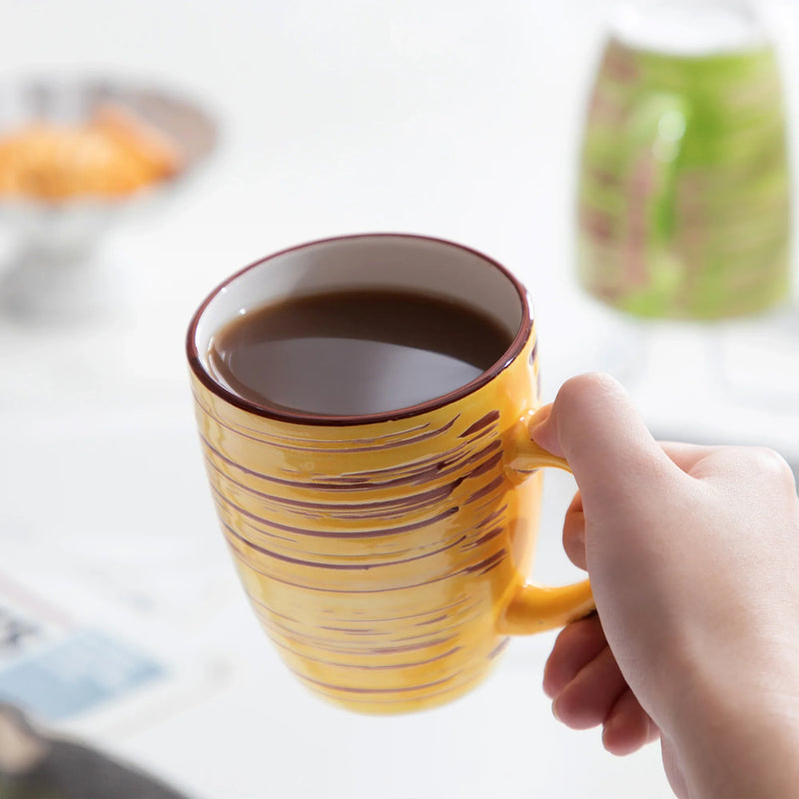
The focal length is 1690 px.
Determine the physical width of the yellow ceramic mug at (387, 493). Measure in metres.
Just about 0.087 metres.

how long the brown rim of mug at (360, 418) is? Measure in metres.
It's about 0.082 metres long.

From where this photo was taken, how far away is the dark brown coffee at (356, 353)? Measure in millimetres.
Around 455 millimetres.

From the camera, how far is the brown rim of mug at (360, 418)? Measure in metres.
The brown rim of mug at (360, 418) sits about 0.394 metres away.

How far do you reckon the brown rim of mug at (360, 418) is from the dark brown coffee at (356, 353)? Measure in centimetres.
Best guess: 6.4 centimetres.

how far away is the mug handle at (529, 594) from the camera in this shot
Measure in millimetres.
That's 450 millimetres.

